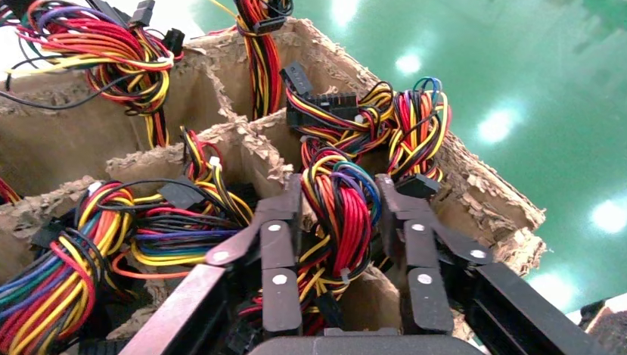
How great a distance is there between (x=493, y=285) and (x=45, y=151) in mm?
293

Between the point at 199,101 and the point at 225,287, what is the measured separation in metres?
0.225

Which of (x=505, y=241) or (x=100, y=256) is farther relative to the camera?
(x=505, y=241)

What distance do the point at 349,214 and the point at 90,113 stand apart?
0.210 metres

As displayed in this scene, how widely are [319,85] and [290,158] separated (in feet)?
0.257

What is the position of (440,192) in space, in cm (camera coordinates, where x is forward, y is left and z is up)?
(23.9, -9.3, -1.1)

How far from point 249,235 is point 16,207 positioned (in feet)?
0.504

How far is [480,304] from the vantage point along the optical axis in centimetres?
9.5

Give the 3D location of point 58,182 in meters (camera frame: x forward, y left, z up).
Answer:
(0.264, 0.204, -0.004)

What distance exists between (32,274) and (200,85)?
0.615ft

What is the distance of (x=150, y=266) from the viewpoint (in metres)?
0.157

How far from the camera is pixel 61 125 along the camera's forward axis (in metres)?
0.235

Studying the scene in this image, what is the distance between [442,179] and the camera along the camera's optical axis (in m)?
0.234

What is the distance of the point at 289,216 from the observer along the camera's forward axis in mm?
123

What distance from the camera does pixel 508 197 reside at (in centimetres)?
20.7

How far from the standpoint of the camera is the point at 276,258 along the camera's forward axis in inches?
3.95

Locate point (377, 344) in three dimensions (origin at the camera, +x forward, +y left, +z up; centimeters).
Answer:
(6.6, -1.3, -3.4)

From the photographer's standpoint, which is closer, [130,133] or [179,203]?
[179,203]

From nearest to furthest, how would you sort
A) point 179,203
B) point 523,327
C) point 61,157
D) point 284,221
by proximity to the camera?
point 523,327 → point 284,221 → point 179,203 → point 61,157

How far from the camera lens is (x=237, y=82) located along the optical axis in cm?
30.7

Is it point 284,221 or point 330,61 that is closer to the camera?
point 284,221

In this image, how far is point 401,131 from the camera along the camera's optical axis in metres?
0.221

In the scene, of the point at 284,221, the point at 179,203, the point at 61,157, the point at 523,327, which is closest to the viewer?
the point at 523,327
